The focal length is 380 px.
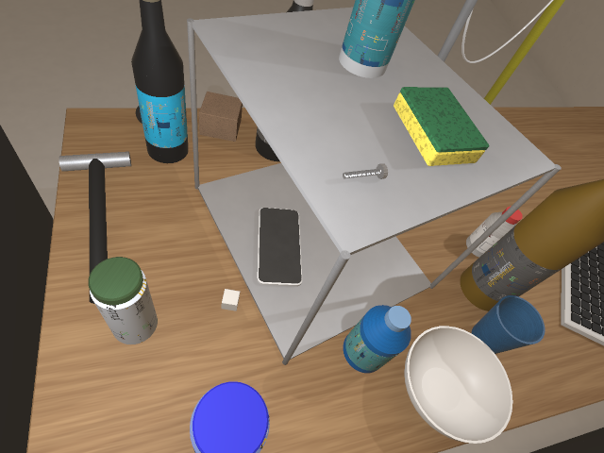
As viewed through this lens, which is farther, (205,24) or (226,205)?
(226,205)

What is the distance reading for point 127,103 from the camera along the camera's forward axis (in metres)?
1.92

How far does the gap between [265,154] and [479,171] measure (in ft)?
1.51

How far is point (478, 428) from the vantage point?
1.741ft

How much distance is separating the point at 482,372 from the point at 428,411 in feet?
0.35

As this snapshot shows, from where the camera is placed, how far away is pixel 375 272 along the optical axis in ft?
2.20

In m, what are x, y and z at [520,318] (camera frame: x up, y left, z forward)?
(-0.146, -0.348, 0.612)

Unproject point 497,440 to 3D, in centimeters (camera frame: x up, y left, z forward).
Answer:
(-74.6, -68.3, 134.1)

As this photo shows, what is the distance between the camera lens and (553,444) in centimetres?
135.7

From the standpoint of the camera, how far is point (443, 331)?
0.58 meters

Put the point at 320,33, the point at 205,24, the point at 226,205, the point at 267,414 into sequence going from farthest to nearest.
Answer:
the point at 226,205 > the point at 320,33 > the point at 205,24 > the point at 267,414

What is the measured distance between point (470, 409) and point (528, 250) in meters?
0.25

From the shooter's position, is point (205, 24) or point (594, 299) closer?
point (205, 24)

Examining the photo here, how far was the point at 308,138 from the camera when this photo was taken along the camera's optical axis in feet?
1.25

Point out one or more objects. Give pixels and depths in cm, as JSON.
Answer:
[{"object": "bolt", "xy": [366, 173], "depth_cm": 35.6}, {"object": "cup", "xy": [514, 322], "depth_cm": 62.1}, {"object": "phone", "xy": [278, 247], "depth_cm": 65.2}, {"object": "hammer", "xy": [95, 196], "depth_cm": 62.5}]

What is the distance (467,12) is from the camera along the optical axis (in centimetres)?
54.7

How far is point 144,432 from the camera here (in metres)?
0.48

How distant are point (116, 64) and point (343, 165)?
7.074ft
